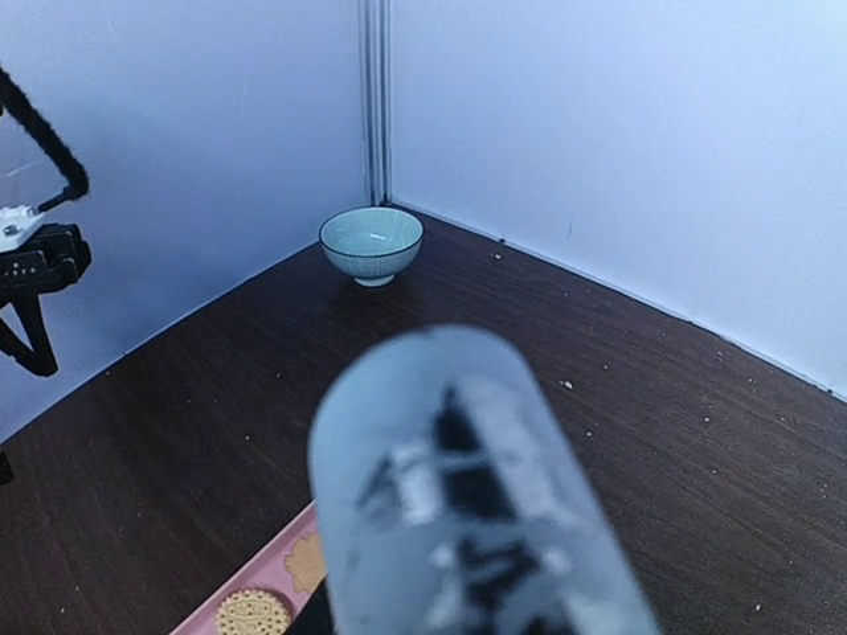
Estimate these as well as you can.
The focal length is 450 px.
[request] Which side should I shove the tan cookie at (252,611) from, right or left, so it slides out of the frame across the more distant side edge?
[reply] Left.
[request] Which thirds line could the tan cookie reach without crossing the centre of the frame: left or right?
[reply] Left.
